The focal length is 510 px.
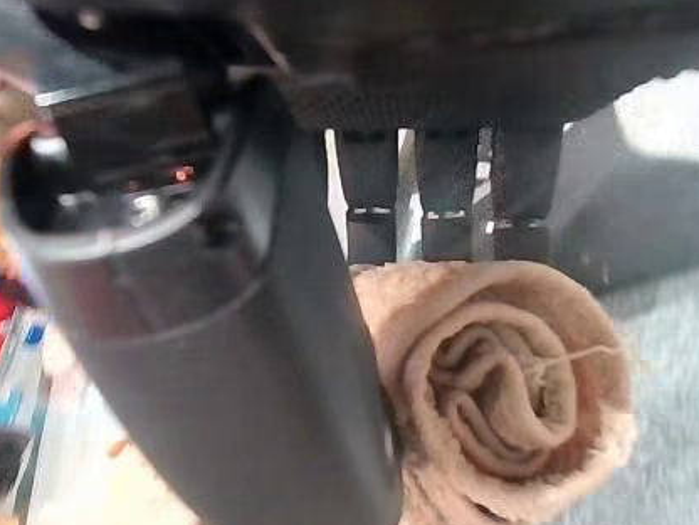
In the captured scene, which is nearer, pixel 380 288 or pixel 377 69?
pixel 377 69

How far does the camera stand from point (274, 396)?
70 mm

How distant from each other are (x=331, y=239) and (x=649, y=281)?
0.380ft

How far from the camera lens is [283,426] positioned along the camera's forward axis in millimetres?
74

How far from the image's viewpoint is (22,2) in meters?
0.053

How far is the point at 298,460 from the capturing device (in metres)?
0.078

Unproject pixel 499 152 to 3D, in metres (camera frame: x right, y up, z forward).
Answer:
(0.032, 0.024, 0.108)

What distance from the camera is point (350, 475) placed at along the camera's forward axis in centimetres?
8.1

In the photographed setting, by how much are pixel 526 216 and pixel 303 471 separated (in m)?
0.072

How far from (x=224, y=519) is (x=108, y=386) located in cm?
3.0

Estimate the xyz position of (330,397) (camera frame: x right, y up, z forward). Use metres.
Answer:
(-0.003, -0.020, 0.075)

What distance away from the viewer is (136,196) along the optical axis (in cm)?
5.9

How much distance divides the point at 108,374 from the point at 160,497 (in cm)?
5.3

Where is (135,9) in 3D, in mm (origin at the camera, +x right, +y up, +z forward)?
(-22, 26, 55)

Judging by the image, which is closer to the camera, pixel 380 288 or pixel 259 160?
pixel 259 160

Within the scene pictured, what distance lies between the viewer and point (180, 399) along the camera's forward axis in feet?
0.223

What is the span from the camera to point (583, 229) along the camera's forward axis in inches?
6.16

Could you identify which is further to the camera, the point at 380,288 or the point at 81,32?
the point at 380,288

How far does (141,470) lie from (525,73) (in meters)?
0.104

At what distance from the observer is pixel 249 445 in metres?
0.074

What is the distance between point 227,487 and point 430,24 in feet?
0.225
